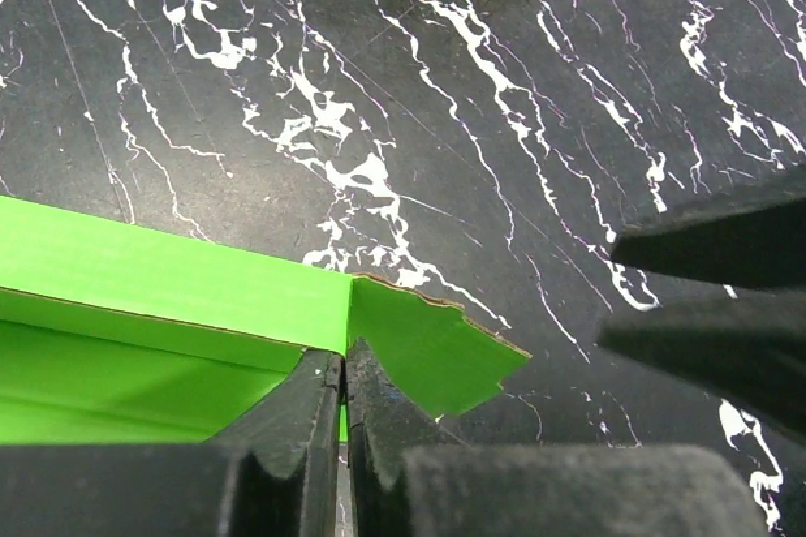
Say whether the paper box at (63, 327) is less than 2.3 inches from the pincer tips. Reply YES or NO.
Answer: NO
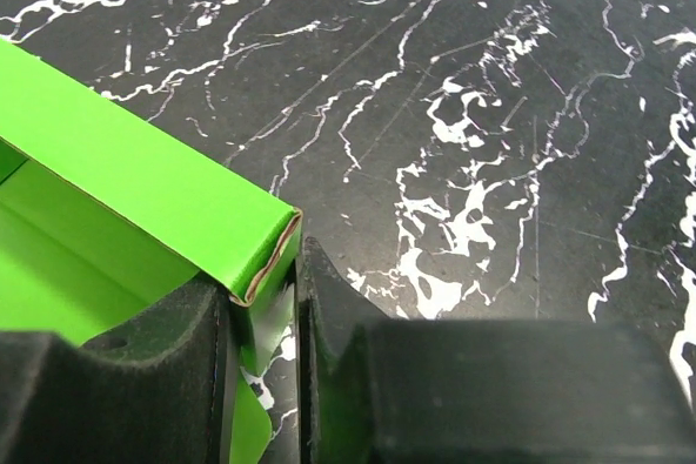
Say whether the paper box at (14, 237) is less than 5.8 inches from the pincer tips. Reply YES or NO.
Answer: YES
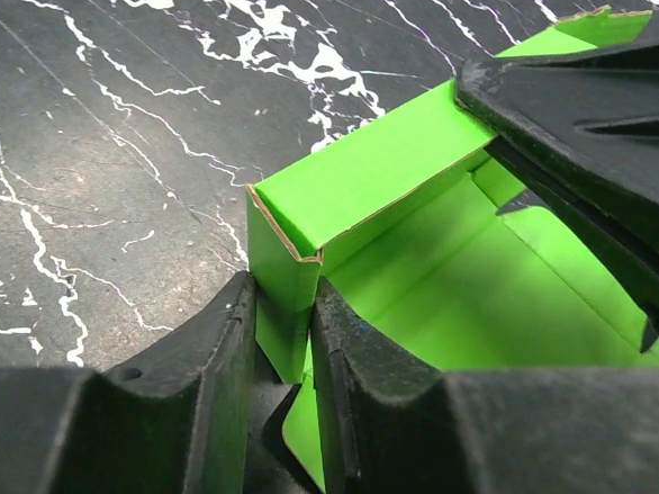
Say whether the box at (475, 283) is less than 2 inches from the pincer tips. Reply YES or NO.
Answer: NO
